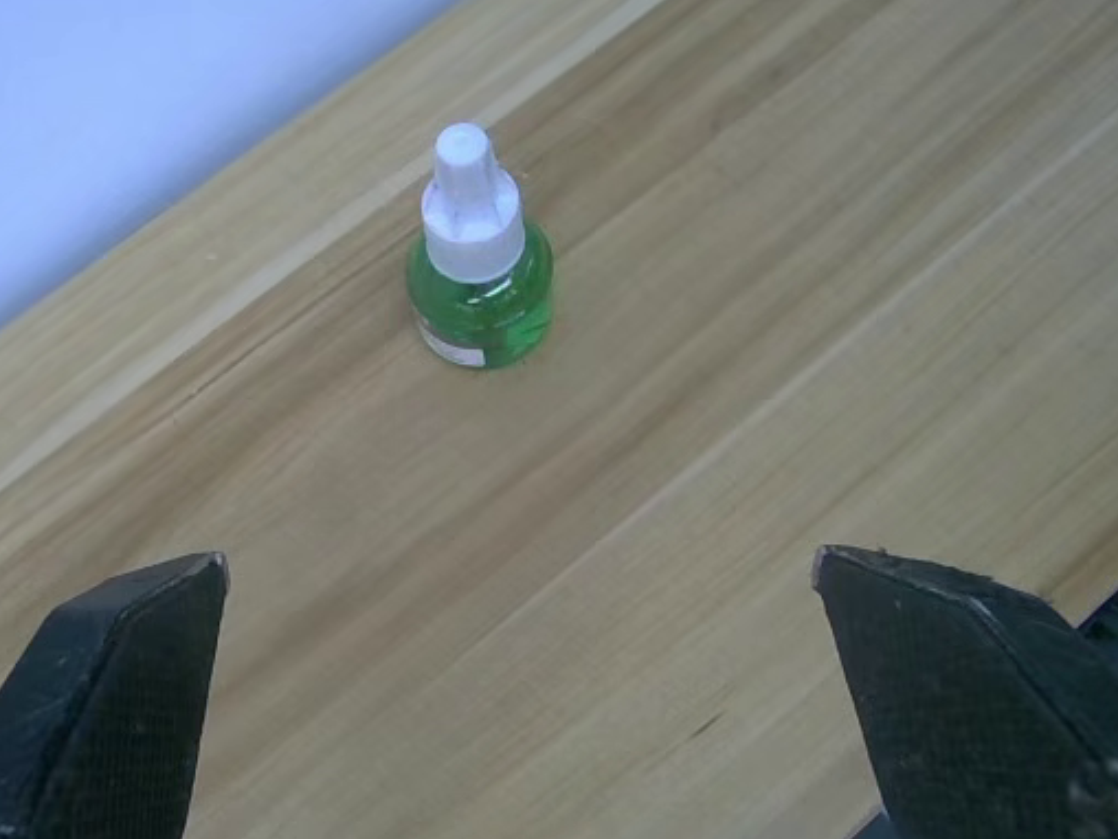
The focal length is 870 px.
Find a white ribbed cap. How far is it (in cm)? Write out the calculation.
Position in the image: (471, 207)
Edges: (421, 209), (520, 196)
Span in pixels = sqrt((520 - 421)**2 + (209 - 196)**2) = 100 px
Actual span ~ 2.5 cm
Depth = focal length * actual span / span in pixels = 870 * 2.5 / 100 = 21.8 cm
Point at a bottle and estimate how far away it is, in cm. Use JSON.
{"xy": [482, 262], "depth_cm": 22.8}
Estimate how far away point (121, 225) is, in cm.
30.9
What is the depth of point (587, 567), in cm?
24.5
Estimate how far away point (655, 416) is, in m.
0.257
